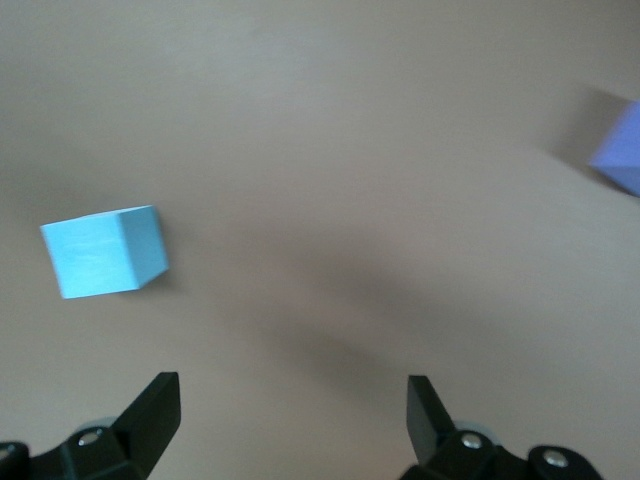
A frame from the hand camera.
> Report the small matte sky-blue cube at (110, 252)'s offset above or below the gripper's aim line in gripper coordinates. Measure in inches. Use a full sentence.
In the tool frame, the vertical correction needed to align with the small matte sky-blue cube at (110, 252) is 1.4 inches up.
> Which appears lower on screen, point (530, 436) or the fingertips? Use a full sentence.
Point (530, 436) is lower in the image.
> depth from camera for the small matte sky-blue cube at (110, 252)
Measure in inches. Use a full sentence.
The distance between the lens and the small matte sky-blue cube at (110, 252) is 11.5 inches.
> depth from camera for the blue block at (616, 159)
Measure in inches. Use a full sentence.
The distance between the lens and the blue block at (616, 159) is 12.1 inches.
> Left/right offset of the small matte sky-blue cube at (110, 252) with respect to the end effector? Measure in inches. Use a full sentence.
Laterally, the small matte sky-blue cube at (110, 252) lies away from the gripper tips by 5.9 inches left.
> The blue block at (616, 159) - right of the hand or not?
yes
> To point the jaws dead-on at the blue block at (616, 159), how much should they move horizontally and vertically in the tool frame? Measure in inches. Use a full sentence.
The alignment correction needed for the blue block at (616, 159) in the gripper's frame is 9.8 inches right and 4.3 inches up.
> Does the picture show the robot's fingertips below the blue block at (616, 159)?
Yes.
